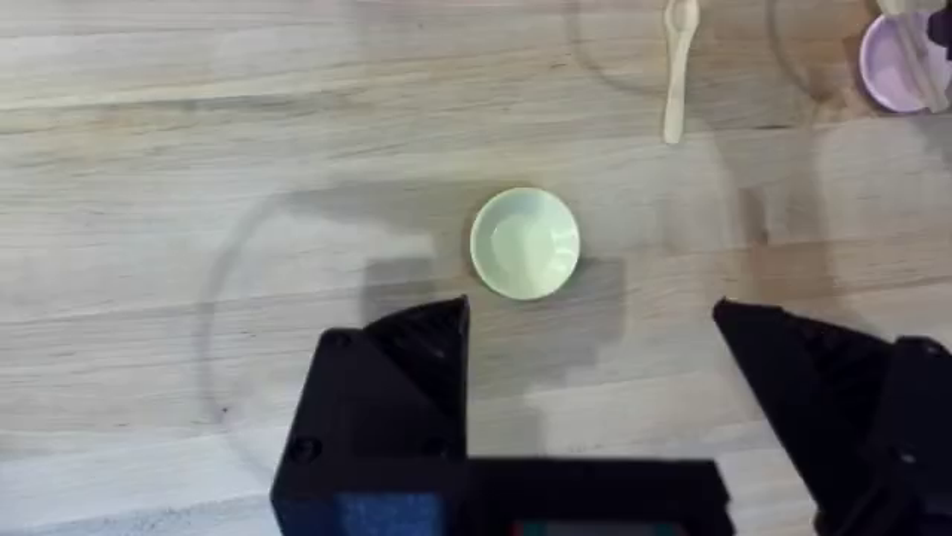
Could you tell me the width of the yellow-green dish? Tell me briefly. It's about 3.2 inches across.
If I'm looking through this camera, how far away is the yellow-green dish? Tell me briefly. I'd estimate 15.5 inches.
